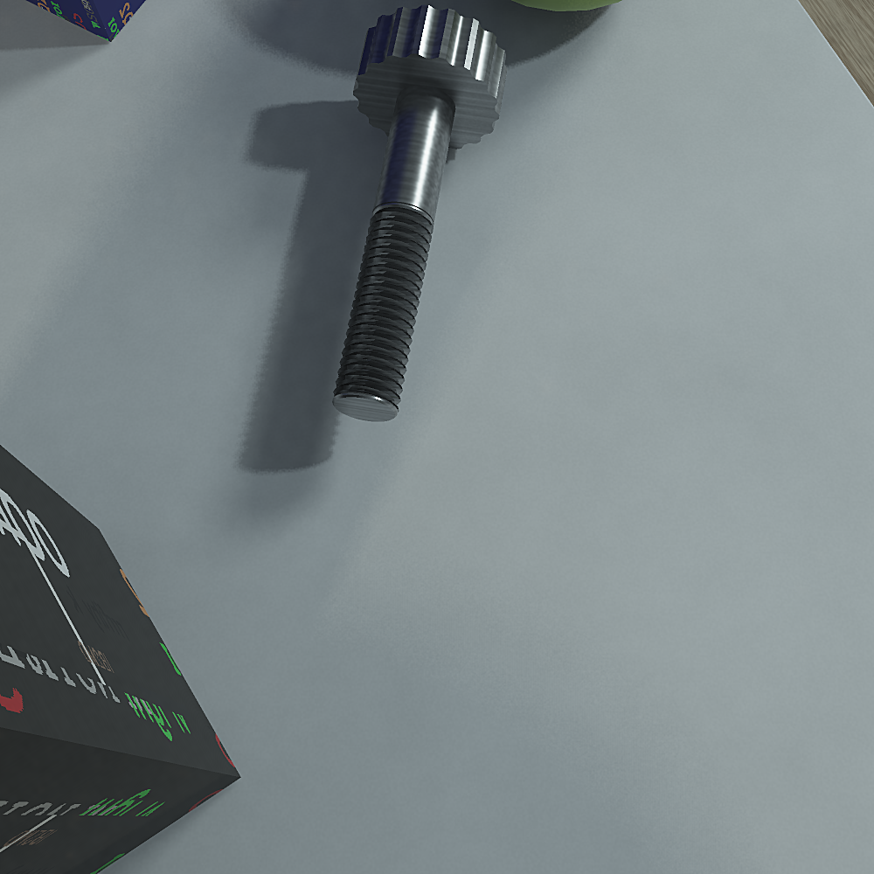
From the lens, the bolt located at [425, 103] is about 10 in away.
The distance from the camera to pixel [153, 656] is 9 in.
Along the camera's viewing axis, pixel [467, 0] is 12 in out.
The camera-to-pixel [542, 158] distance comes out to 11 in.
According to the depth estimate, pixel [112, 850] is 8 in from the camera.
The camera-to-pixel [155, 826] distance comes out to 9 in.
